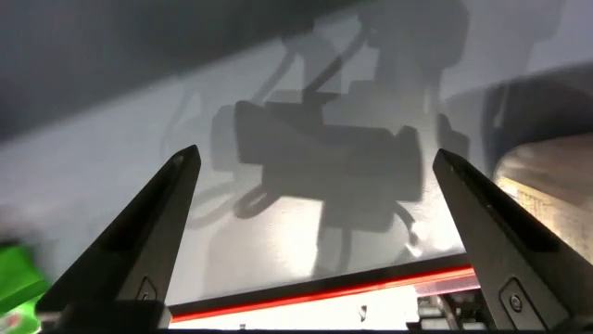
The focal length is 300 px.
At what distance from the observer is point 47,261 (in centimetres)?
20.4

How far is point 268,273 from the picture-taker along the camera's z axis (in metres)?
0.179

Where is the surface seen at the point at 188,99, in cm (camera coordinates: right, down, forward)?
(-6.1, -4.0, 17.3)

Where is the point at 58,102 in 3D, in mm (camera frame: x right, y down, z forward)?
(-145, -41, 187)

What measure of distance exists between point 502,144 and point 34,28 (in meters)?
0.268

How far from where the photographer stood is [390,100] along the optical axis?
0.155 m

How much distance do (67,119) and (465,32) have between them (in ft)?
0.747

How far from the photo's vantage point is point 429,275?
0.536 feet

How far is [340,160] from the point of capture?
164 mm

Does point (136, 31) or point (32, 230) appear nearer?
point (136, 31)

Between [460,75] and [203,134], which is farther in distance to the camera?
[203,134]

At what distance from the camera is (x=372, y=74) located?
155 mm

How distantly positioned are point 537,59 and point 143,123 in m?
0.207

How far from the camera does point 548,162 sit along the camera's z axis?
13.5 centimetres

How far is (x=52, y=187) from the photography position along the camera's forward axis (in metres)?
0.196

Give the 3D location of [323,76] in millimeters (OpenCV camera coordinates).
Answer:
(14, -49, 159)

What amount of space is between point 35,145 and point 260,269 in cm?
16.3

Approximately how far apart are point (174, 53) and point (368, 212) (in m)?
0.138

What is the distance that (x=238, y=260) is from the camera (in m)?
0.180

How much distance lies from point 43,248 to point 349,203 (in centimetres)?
20.4

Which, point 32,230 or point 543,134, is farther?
point 32,230
